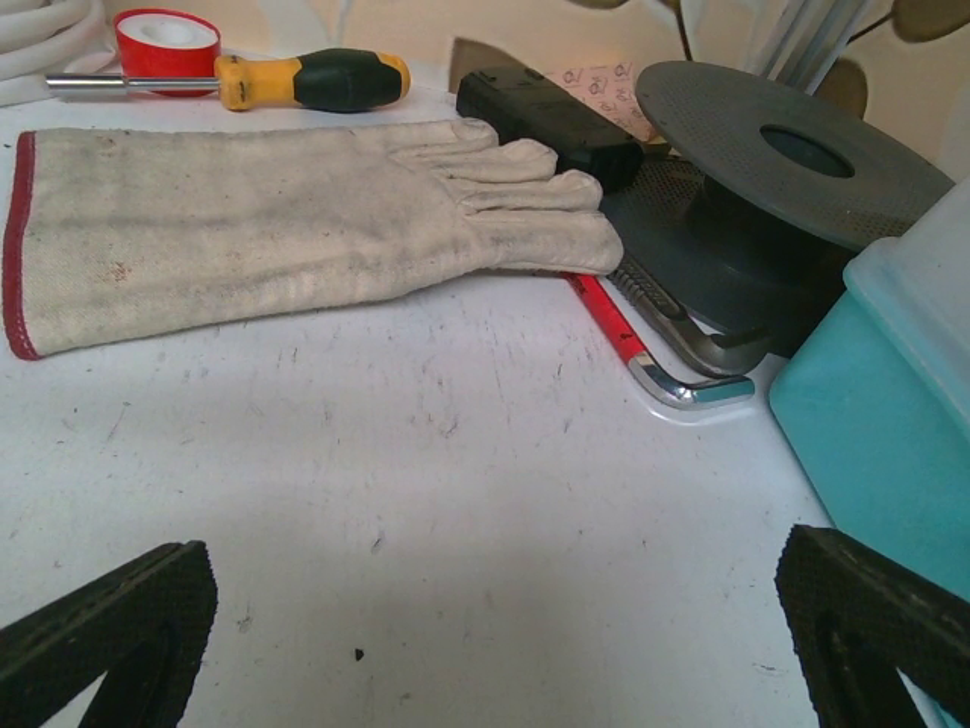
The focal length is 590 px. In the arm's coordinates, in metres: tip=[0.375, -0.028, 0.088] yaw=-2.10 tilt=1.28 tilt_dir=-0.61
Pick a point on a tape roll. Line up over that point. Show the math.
Tape roll: pixel (159, 41)
Where the gripper would land: (405, 703)
Offset right in the image: about -0.165 m
Offset up in the image: about 0.281 m
Image right, in the arm's axes = (cos(yaw), sin(yaw)) = (cos(-2.10), sin(-2.10)) = (-0.505, -0.863)
Image up, in the arm's axes = (-sin(yaw), cos(yaw)) = (0.863, -0.505)
Move = offset right * image right + offset up * image up = -0.165 * (-0.505, -0.863) + 0.281 * (0.863, -0.505) = (0.326, 0.000) m
Goal = tip + move = (0.375, -0.028) + (0.326, 0.000) = (0.701, -0.028) m
Distance to move = sqrt(0.326^2 + 0.000^2) = 0.326 m
Lined up already (within 0.02 m)? 0.326 >= 0.02, so no
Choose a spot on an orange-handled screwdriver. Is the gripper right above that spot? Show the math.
Orange-handled screwdriver: pixel (335, 79)
Where the gripper would land: (405, 703)
Offset right in the image: about -0.077 m
Offset up in the image: about 0.292 m
Image right, in the arm's axes = (cos(yaw), sin(yaw)) = (cos(-2.10), sin(-2.10)) = (-0.505, -0.863)
Image up, in the arm's axes = (-sin(yaw), cos(yaw)) = (0.863, -0.505)
Move = offset right * image right + offset up * image up = -0.077 * (-0.505, -0.863) + 0.292 * (0.863, -0.505) = (0.291, -0.081) m
Goal = tip + move = (0.375, -0.028) + (0.291, -0.081) = (0.666, -0.109) m
Distance to move = sqrt(0.291^2 + (-0.081)^2) = 0.302 m
Lined up (within 0.02 m)? 0.302 >= 0.02, so no
